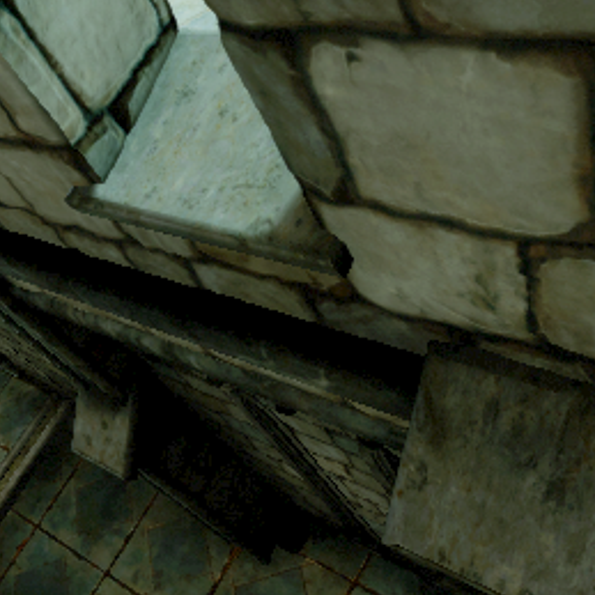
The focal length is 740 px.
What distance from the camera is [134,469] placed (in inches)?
203

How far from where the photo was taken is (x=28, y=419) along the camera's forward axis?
938 centimetres

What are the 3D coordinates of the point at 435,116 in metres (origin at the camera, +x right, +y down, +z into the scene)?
(0.22, -0.28, 1.30)

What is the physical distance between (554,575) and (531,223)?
88 centimetres

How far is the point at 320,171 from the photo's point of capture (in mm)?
1592

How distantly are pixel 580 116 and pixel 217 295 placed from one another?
60.8 inches

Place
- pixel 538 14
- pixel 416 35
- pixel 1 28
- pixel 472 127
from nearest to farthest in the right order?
pixel 538 14 < pixel 416 35 < pixel 472 127 < pixel 1 28

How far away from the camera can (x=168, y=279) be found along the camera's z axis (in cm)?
266

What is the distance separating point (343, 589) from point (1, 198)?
5023mm

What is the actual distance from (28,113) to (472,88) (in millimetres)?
1421

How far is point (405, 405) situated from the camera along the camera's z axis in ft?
6.66

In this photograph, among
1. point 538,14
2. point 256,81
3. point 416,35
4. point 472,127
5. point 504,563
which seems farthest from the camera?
point 504,563

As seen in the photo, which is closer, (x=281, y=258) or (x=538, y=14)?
(x=538, y=14)

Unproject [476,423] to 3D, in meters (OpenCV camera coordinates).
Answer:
(0.45, 0.33, 1.83)

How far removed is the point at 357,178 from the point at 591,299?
0.52 meters

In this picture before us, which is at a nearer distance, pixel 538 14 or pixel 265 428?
pixel 538 14

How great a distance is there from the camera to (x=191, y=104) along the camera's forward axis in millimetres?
2292

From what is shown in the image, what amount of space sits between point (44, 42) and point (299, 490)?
4653 millimetres

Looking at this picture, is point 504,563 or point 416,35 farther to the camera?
point 504,563

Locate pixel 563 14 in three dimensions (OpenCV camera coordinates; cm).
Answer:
(33, -34, 103)

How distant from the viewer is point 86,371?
4761 mm

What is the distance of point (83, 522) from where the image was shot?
8118 millimetres

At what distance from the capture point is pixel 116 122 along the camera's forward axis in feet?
7.68
